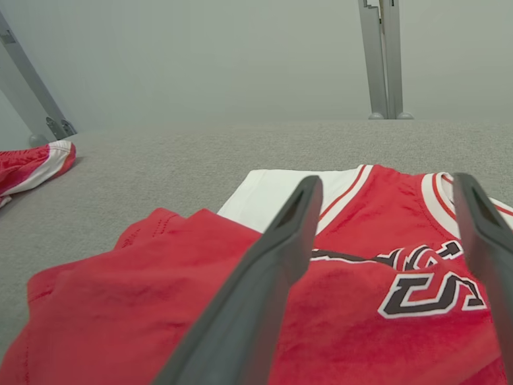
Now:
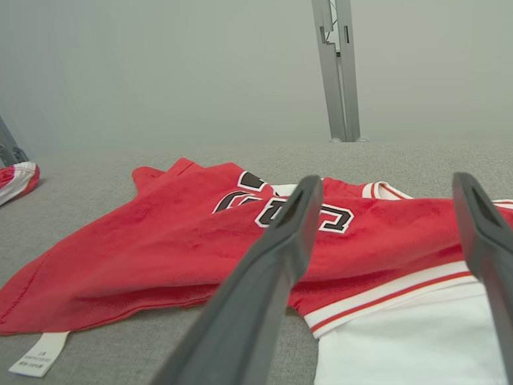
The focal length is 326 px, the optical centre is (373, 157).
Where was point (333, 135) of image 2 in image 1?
[373, 109]
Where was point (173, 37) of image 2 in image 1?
[206, 4]
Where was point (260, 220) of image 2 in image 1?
hidden
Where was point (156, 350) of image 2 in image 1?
hidden
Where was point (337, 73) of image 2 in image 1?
[380, 41]
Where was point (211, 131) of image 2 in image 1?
[248, 104]
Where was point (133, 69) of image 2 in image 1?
[168, 40]
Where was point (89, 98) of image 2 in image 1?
[127, 71]
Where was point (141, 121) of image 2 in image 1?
[179, 94]
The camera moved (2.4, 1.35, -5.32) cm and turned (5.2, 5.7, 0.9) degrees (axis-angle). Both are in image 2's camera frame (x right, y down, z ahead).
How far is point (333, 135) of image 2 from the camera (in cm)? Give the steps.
Match in image 1: (373, 109)
Lens distortion: small
Without the rotation = (373, 109) rotated by (-5.2, -5.7, -0.9) degrees = (340, 139)
Parallax in x = 340 − 333 = 7 px, too small to triangulate
Depth ≈ 82.1 cm
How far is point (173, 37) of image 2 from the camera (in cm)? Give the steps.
Match in image 1: (206, 4)
Lens distortion: small
Without the rotation = (206, 4) rotated by (-5.2, -5.7, -0.9) degrees = (168, 34)
Parallax in x = 168 − 173 = -5 px, too small to triangulate
Depth ≈ 73.9 cm
